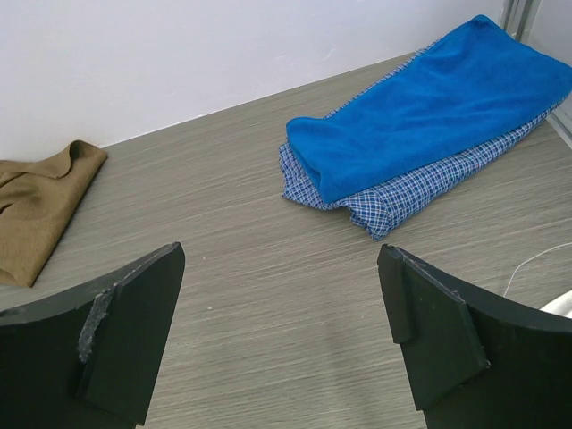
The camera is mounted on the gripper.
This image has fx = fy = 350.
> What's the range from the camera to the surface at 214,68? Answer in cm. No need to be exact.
Depth: 51 cm.
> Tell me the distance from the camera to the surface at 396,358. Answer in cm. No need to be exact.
Roughly 30 cm from the viewpoint.
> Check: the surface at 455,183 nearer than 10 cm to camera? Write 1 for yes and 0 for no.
0
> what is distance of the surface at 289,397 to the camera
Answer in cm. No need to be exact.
31 cm.
